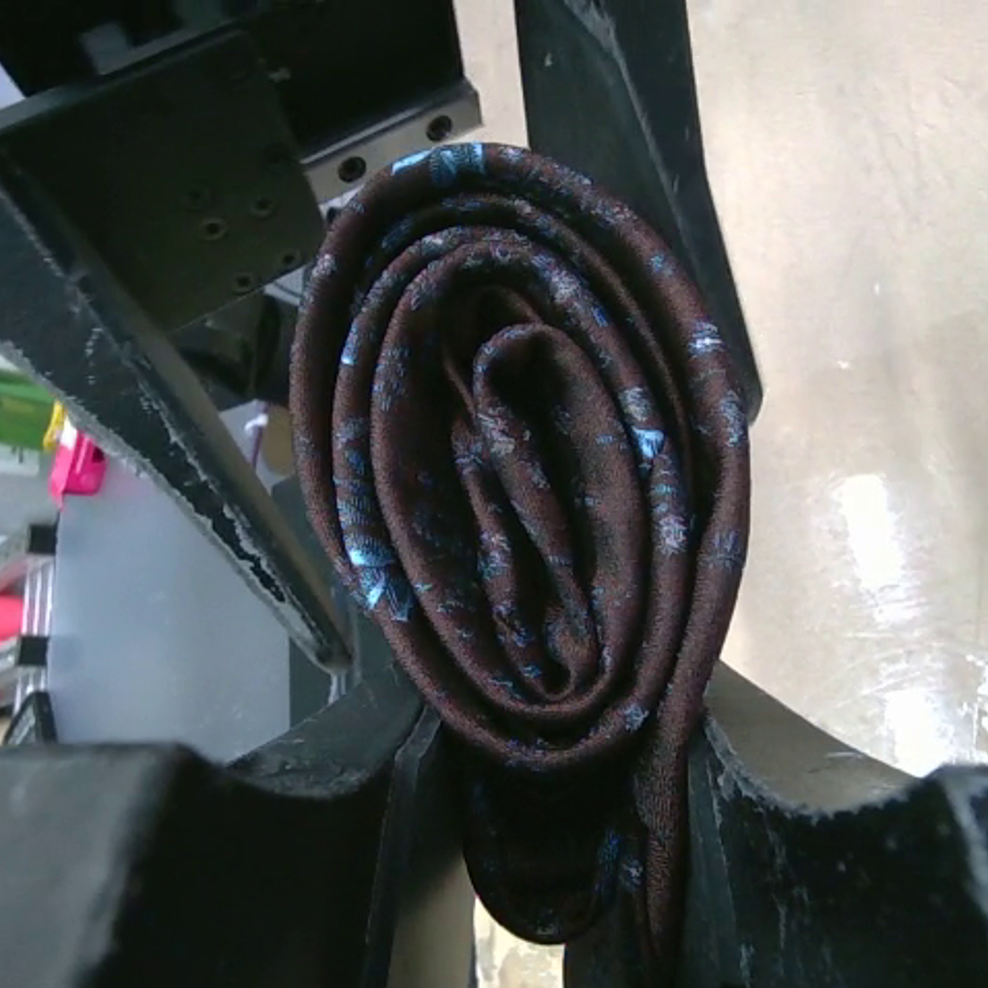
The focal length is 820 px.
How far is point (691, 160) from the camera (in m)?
0.12
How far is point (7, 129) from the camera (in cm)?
11.4
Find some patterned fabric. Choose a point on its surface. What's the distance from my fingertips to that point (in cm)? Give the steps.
Where the fingertips would meet: pixel (564, 607), depth: about 14.9 cm
Patterned fabric: pixel (521, 435), depth: about 9.2 cm
Forward = object depth - fingertip depth = 9.2 - 14.9 = -5.7 cm
Right of the fingertips: about -0.4 cm
Down from the fingertips: about -2.6 cm
Distance = sqrt(forward^2 + right^2 + down^2) = sqrt((-5.7)^2 + (-0.4)^2 + (-2.6)^2) = 6.3 cm
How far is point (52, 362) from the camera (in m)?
0.10
